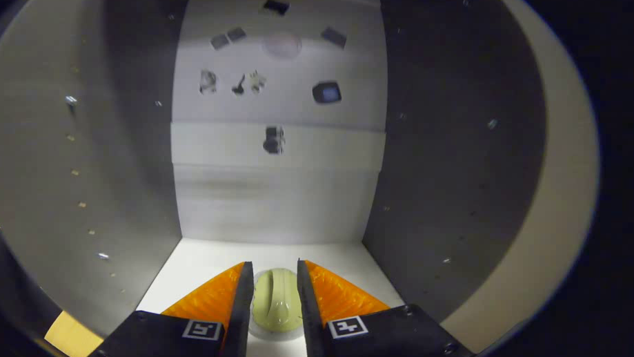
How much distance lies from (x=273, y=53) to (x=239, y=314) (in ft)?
1.141

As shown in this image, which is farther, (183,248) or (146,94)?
(183,248)

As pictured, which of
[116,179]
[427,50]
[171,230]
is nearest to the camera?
[116,179]

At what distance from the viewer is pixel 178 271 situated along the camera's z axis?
9.70 inches

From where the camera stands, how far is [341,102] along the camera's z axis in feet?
1.063

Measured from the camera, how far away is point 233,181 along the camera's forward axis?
32.3 centimetres

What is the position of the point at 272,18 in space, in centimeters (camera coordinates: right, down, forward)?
(-5.3, -28.5, 26.2)

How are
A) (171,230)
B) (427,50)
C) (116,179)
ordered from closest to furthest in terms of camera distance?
(116,179) < (427,50) < (171,230)

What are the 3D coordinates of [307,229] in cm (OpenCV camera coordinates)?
(-1.4, 9.9, 37.5)

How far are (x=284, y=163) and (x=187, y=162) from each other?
5.87 inches

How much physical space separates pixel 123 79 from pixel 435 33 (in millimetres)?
353

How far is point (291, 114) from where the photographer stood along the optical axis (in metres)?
0.314

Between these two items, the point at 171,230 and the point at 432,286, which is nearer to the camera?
the point at 432,286

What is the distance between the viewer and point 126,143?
0.557 feet

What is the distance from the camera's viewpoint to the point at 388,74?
0.324 metres

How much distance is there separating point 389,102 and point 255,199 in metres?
0.277

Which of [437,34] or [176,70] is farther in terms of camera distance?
[176,70]

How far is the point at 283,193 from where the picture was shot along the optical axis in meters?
0.346

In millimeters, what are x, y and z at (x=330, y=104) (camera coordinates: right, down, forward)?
(23, -125, 322)

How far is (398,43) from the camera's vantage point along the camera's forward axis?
0.274 meters

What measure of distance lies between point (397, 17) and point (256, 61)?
0.243m

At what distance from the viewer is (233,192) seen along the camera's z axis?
32.8 cm

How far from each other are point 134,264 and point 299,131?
0.984 feet
